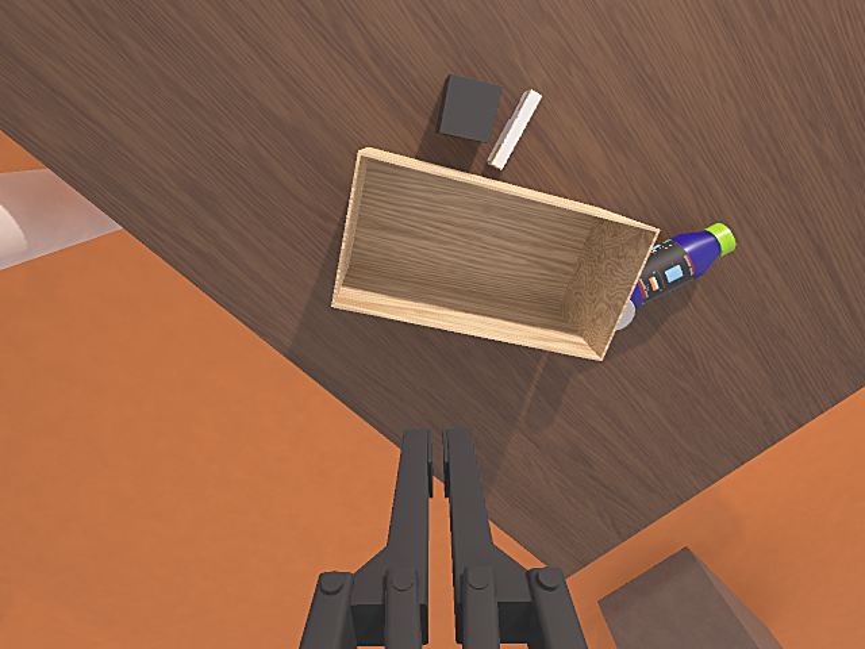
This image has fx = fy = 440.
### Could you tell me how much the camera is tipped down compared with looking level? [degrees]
66 deg

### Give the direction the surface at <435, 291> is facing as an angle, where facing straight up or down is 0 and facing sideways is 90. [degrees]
89 deg

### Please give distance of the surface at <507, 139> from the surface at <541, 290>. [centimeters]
15.2cm

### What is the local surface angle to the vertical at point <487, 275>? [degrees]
90 deg

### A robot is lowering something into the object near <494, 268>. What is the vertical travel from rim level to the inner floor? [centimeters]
10.6cm

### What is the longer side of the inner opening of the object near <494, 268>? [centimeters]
21.9cm

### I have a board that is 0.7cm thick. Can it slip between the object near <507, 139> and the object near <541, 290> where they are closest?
Yes

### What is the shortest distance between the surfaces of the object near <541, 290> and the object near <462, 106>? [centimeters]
2.5cm

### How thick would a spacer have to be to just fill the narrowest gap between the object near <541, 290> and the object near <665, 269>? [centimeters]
2.3cm

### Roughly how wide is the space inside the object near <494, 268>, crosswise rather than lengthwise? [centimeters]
10.7cm

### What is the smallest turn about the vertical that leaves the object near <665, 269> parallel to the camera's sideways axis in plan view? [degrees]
29 deg

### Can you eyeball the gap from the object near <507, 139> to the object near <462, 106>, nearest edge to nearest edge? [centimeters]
1.2cm

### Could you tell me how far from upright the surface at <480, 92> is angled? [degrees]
90 deg

